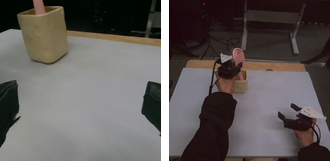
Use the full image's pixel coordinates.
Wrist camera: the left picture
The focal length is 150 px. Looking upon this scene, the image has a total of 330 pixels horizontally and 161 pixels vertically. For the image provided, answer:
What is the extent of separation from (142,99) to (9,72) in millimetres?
279

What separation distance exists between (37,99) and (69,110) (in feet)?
0.207

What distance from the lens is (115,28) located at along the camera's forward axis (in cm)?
187.4

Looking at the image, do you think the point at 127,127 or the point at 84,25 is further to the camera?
the point at 84,25

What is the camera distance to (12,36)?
0.536 meters

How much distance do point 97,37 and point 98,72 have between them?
0.785 ft

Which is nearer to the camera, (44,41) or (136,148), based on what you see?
(136,148)

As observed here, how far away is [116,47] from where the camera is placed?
0.383m

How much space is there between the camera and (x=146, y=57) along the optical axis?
0.327 meters

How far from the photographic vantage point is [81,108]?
223mm

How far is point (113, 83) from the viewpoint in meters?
0.265

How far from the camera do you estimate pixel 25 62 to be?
1.167 ft

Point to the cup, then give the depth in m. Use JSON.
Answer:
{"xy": [43, 33], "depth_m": 0.288}

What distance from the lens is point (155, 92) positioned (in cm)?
8.3

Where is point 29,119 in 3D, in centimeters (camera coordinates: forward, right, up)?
(21.0, -7.6, -5.8)

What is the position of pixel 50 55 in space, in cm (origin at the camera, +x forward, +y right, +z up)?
(32.0, -6.8, 5.6)

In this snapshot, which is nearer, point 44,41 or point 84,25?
point 44,41

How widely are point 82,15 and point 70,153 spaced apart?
5.225 feet
